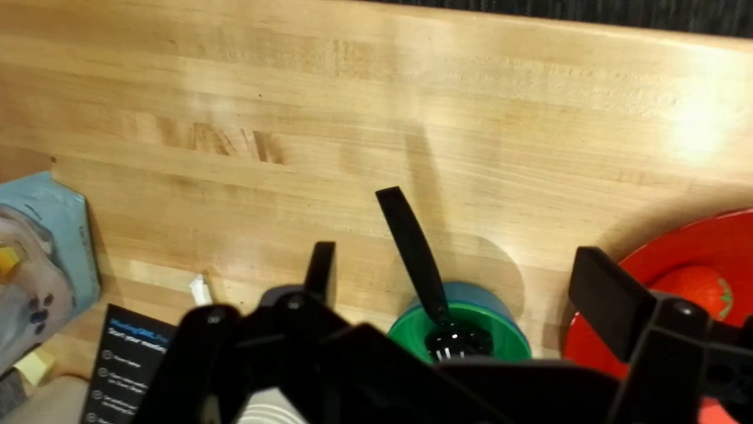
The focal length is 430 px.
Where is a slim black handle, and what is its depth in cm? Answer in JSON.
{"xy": [414, 249], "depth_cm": 28.8}
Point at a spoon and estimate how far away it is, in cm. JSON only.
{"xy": [459, 339], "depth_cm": 35.7}
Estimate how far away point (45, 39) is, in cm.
37.3
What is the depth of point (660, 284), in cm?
32.0
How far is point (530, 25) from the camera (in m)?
0.29
